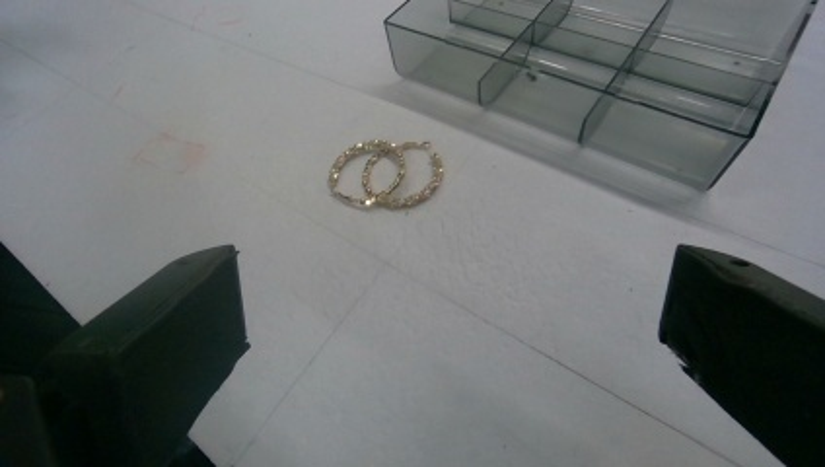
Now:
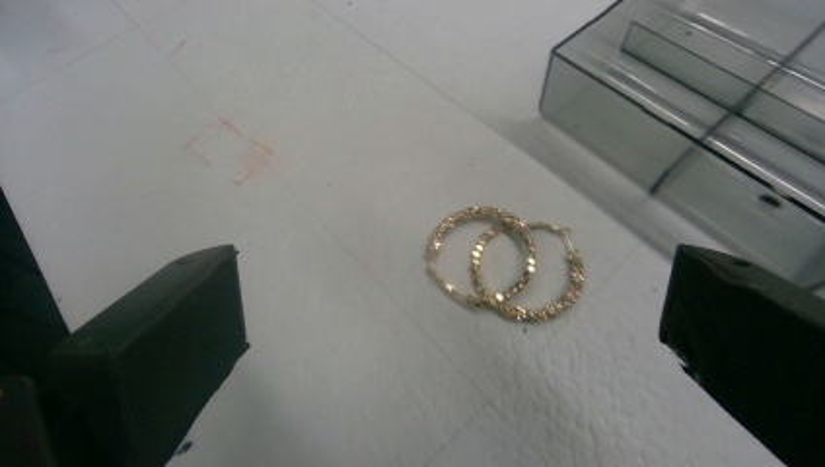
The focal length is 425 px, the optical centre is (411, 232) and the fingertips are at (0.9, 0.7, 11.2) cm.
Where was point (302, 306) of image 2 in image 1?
[242, 239]
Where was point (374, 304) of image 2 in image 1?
[295, 224]
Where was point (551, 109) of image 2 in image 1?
[408, 70]
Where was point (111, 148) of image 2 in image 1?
[73, 174]
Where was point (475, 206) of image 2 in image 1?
[359, 143]
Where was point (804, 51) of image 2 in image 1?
out of view
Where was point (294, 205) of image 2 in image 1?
[227, 176]
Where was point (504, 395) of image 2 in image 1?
[398, 257]
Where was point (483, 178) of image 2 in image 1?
[364, 125]
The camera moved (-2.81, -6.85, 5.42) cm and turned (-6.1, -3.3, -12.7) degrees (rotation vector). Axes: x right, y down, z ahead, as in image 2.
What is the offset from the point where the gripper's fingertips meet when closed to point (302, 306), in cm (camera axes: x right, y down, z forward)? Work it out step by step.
Match in image 1: (242, 239)
Lens distortion: small
Without the rotation = (242, 239) rotated by (6.1, 3.3, 12.7) degrees = (276, 160)
Disparity in y = 160 - 306 = -146 px
Pixels from centre = 160 - 232 = -72 px
Depth = (focal length * move down - pixels from centre * move ahead) / disparity = (425 * (-6.85) - (-72) * 5.42) / (-146) = (-2911.25 - (-390.24)) / (-146) = -2521.01 / (-146) = 17.3 cm
Right of the camera = (x - centre x) * depth / focal length = (302 - 411) * 17.3 / 425 = -4.4 cm
Down from the camera = (y - centre y) * depth / focal length = (306 - 232) * 17.3 / 425 = 3.0 cm
From the fingertips = (right, down, depth) - fingertips = (-4.4, 3.0, 17.3) - (0.9, 0.7, 11.2) = (-5.3, 2.3, 6.1) cm
Between the fingers? no
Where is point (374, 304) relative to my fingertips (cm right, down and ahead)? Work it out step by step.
Match in image 1: (295, 224)
Lens distortion: small
Without the rotation = (295, 224) rotated by (6.1, 3.3, 12.7) degrees = (329, 157)
Disparity in y = 157 - 304 = -147 px
Pixels from centre = 157 - 232 = -75 px
Depth = (focal length * move down - pixels from centre * move ahead) / disparity = (425 * (-6.85) - (-75) * 5.42) / (-147) = (-2911.25 - (-406.5)) / (-147) = -2504.75 / (-147) = 17.0 cm
Right of the camera = (x - centre x) * depth / focal length = (374 - 411) * 17.0 / 425 = -1.5 cm
Down from the camera = (y - centre y) * depth / focal length = (304 - 232) * 17.0 / 425 = 2.9 cm
From the fingertips = (right, down, depth) - fingertips = (-1.5, 2.9, 17.0) - (0.9, 0.7, 11.2) = (-2.4, 2.2, 5.8) cm
Between the fingers? no
